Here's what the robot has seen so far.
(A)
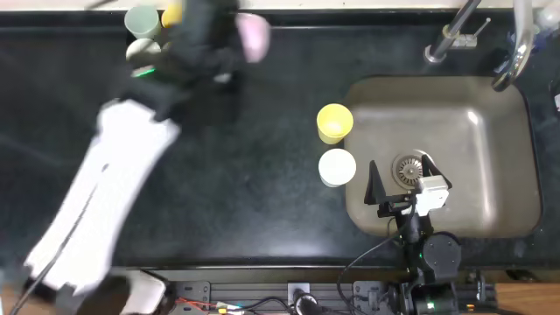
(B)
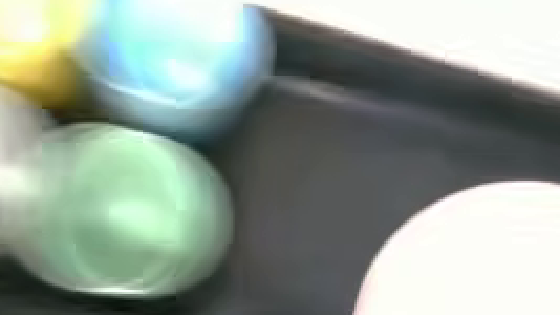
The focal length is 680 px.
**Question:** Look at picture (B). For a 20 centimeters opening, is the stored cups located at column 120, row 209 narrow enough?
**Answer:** yes

